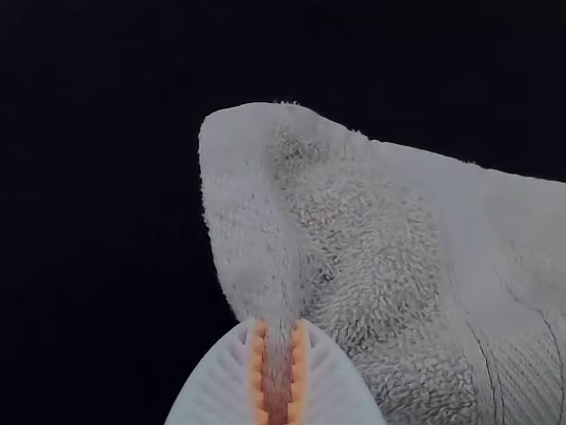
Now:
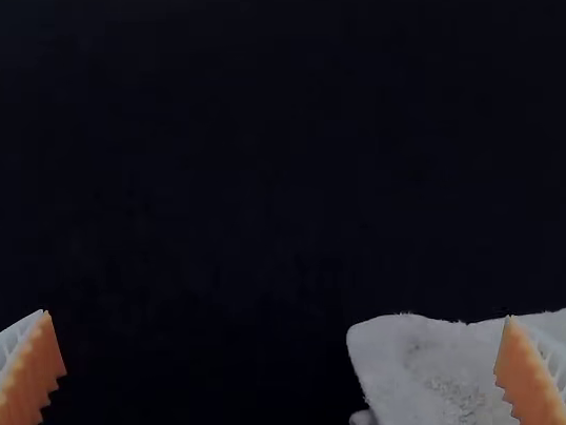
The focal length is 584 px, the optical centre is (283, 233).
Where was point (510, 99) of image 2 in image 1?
[424, 9]
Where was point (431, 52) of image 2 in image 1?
out of view
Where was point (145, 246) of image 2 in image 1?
[0, 234]
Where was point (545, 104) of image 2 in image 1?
[468, 12]
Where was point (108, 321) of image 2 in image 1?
out of view
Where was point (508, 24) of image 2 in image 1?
out of view
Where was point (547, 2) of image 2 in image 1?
out of view
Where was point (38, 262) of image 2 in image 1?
out of view
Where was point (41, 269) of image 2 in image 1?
out of view
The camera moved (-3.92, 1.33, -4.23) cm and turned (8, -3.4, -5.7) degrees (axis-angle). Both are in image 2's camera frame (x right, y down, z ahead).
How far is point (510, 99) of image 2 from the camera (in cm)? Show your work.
In image 1: (424, 9)
Lens distortion: too large to triangulate
Depth by eye ≈ 30.7 cm
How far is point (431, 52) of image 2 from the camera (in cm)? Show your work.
In image 1: out of view, so can't triangulate
Depth by eye ≈ 32.8 cm
